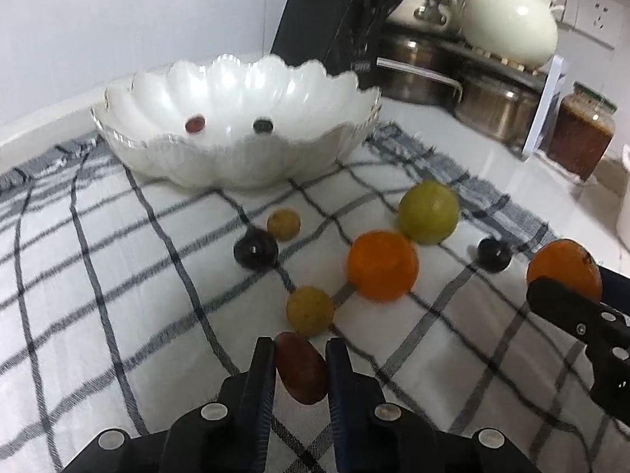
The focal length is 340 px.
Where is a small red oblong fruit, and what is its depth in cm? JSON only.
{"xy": [301, 375], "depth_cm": 10.9}
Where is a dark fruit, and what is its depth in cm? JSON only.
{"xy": [263, 125], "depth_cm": 34.7}
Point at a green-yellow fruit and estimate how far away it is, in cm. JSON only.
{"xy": [428, 212], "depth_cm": 23.1}
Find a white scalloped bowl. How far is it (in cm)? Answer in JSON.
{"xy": [171, 160], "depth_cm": 21.9}
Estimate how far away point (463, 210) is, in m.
0.290
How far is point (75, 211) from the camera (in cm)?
25.4
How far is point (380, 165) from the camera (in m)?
0.336
